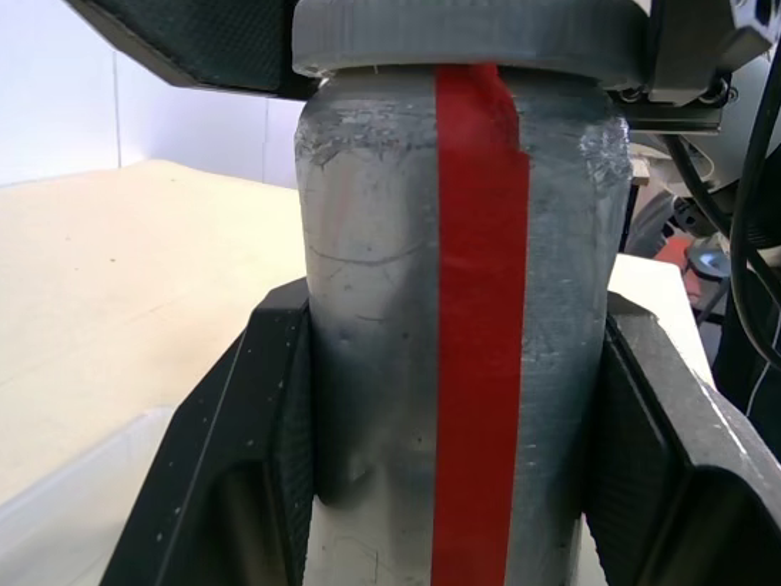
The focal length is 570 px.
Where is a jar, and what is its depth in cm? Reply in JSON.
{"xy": [456, 328], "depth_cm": 6.5}
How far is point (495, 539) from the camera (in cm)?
7.0
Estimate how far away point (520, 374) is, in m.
0.066
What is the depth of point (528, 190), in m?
0.062
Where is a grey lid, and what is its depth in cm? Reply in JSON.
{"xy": [471, 37], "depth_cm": 6.0}
